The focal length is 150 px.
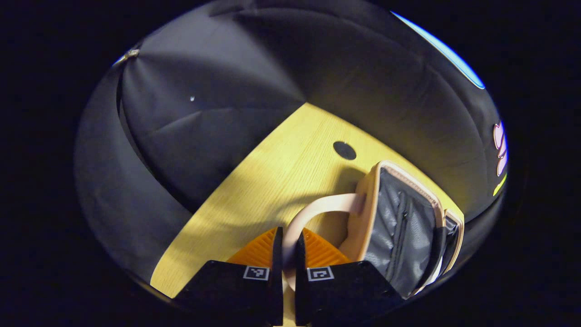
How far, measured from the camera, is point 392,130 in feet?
0.923

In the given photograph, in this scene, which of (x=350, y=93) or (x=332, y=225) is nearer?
(x=332, y=225)

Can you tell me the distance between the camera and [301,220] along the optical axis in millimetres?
129

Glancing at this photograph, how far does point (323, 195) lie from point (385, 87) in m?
0.250

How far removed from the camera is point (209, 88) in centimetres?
23.5

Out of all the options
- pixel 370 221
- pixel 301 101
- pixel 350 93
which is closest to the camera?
pixel 370 221

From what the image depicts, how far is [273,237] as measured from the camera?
113 mm

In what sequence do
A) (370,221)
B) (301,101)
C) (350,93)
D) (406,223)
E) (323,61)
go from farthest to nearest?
(301,101)
(350,93)
(323,61)
(406,223)
(370,221)

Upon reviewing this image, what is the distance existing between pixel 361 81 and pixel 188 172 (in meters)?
0.447

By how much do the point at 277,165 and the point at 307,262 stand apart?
0.158 metres

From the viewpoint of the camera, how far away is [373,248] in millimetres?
121

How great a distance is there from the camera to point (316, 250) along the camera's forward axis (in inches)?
3.74

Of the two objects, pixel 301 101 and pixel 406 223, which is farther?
pixel 301 101

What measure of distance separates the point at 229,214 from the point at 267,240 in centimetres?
6.8

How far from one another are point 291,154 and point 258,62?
8.91 inches

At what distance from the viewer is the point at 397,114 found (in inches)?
9.24

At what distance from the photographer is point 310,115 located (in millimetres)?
313

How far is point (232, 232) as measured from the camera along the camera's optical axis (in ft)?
0.462

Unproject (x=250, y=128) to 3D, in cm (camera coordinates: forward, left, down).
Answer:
(33.4, 10.5, -10.5)

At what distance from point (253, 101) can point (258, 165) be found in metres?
0.199

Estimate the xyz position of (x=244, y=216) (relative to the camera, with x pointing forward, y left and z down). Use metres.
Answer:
(0.157, 0.058, 0.067)

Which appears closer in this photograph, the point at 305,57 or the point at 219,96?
the point at 305,57

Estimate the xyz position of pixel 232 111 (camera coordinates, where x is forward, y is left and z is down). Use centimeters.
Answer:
(30.5, 14.5, -14.8)
